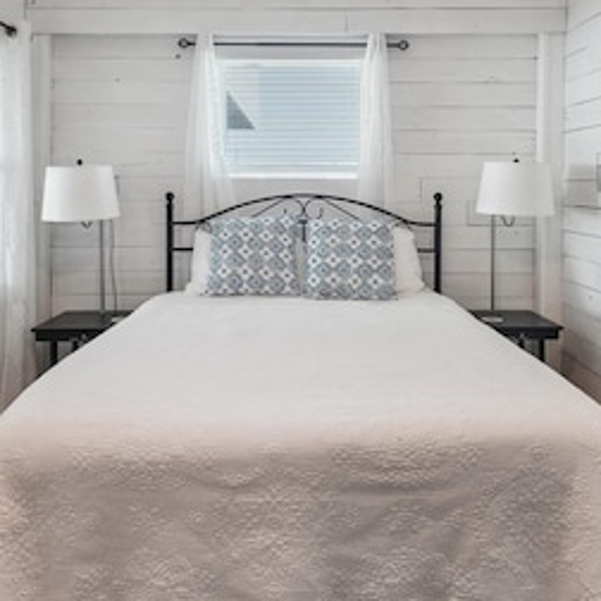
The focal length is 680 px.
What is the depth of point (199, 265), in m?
3.430
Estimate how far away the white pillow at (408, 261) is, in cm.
344.5
